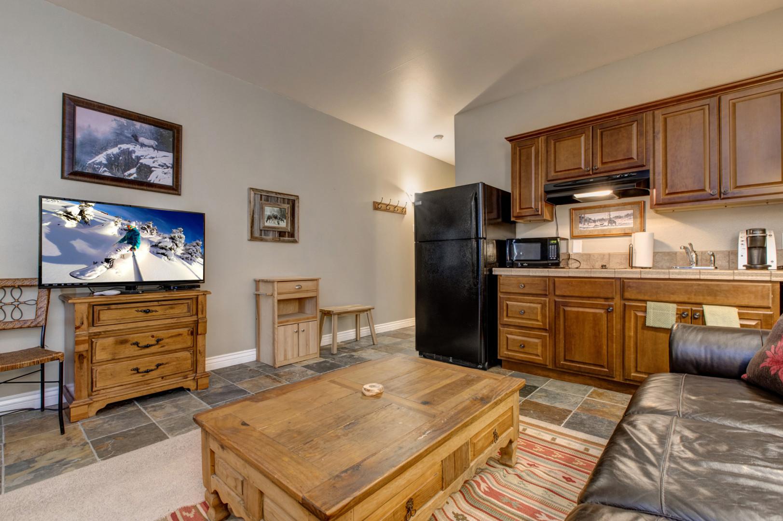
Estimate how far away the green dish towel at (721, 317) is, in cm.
230.9
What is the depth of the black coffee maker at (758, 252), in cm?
252.7
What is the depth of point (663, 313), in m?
2.527
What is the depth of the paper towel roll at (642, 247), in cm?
295.5
